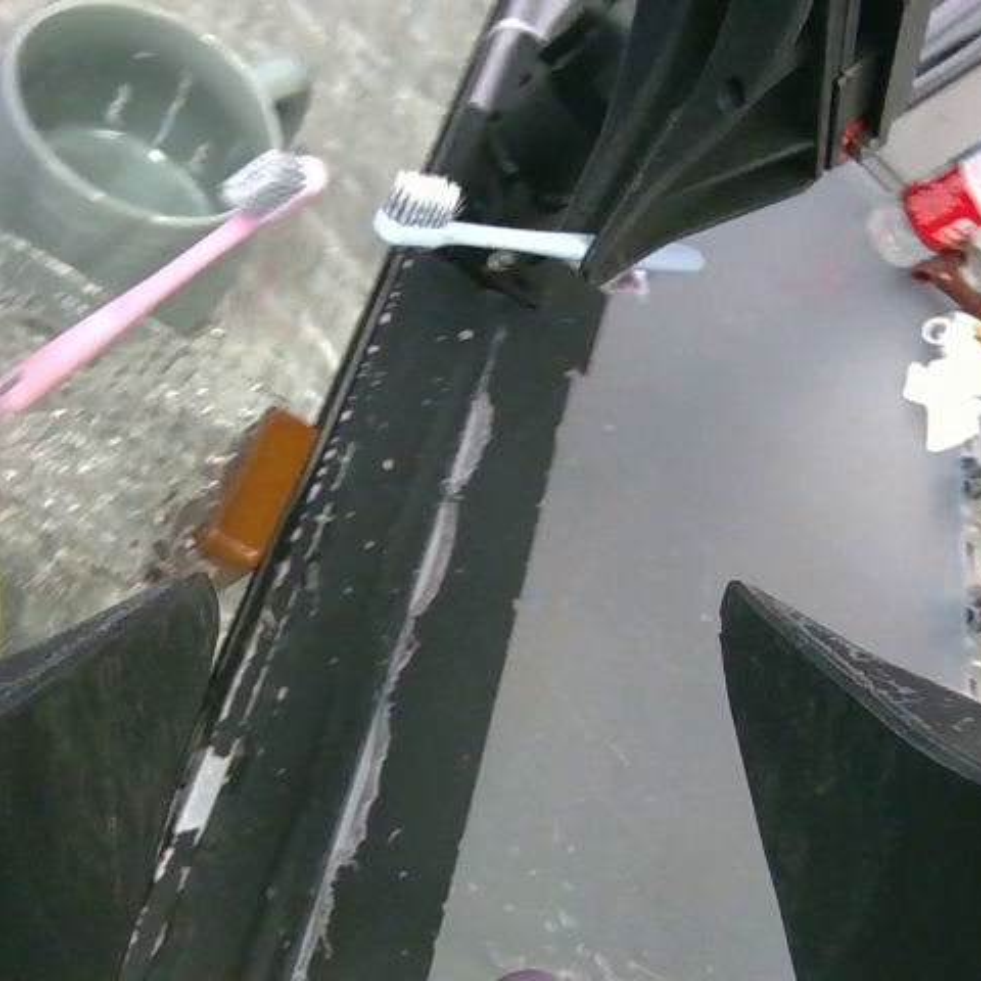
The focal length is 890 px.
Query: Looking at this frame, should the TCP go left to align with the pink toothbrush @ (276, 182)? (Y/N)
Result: Y
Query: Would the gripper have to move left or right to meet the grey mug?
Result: Left
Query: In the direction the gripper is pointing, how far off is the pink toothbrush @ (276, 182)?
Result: 11 centimeters
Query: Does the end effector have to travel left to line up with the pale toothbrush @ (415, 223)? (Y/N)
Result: Y
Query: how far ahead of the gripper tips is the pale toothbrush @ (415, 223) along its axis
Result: 12 centimeters
